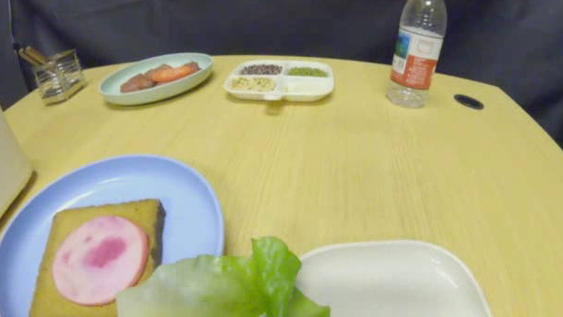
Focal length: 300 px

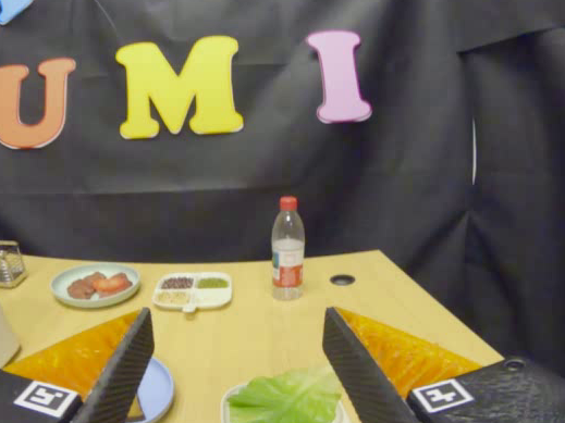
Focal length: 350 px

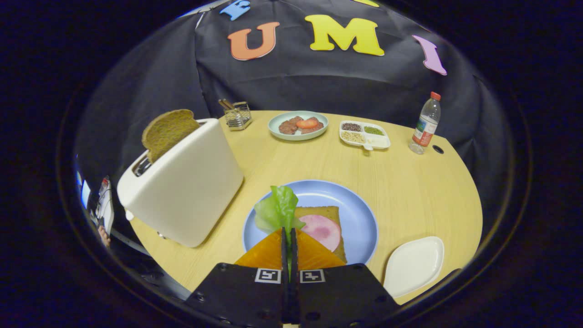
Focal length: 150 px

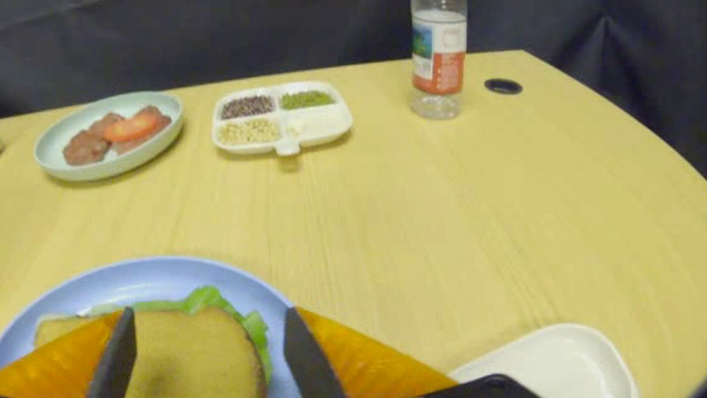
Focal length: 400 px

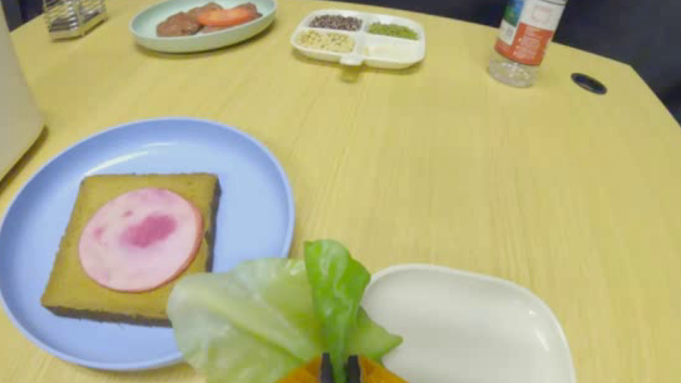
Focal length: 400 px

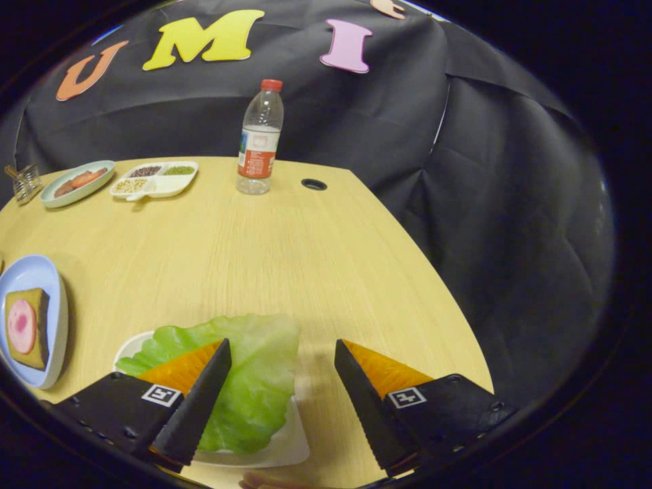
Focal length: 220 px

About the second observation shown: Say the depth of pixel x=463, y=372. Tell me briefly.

Roughly 0.090 meters from the viewpoint.

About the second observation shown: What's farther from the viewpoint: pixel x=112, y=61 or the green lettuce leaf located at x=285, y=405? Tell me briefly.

Pixel x=112, y=61.

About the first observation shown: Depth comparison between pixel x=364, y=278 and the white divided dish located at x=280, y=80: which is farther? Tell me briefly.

The white divided dish located at x=280, y=80 is the more distant one.

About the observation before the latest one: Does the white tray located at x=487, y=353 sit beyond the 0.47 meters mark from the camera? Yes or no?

no

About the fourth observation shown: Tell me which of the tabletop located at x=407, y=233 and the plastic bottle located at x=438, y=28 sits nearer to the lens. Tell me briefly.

It's the tabletop.

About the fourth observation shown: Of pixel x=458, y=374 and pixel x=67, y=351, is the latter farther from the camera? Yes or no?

no

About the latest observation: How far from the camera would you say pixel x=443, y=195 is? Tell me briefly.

About 0.682 meters.

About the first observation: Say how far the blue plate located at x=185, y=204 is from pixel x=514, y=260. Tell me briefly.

It's about 0.287 meters.

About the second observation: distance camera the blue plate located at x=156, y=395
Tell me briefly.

Its depth is about 0.376 meters.

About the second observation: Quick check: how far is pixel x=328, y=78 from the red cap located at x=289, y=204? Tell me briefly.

Close to 0.504 meters.

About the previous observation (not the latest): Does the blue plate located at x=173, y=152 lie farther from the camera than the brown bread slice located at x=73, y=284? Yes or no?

yes

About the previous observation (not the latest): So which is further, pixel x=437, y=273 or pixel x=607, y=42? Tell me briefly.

I'd go with pixel x=607, y=42.

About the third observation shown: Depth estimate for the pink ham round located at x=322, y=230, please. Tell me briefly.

Around 0.188 meters.

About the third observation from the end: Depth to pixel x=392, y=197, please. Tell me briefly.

Approximately 0.351 meters.

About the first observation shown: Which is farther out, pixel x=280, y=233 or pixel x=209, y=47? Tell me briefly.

Pixel x=209, y=47 is deeper.

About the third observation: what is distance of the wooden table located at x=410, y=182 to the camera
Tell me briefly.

It's about 0.270 meters away.

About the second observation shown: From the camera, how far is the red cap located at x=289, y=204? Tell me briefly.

Estimated at 0.638 meters.

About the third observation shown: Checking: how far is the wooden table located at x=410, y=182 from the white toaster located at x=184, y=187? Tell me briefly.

Roughly 0.439 meters.

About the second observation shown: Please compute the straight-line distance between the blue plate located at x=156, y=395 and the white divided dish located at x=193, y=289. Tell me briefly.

Somewhere around 0.330 meters.

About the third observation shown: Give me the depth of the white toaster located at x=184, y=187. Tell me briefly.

0.150 meters from the camera.

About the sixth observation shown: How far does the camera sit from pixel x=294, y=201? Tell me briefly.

Around 0.383 meters.

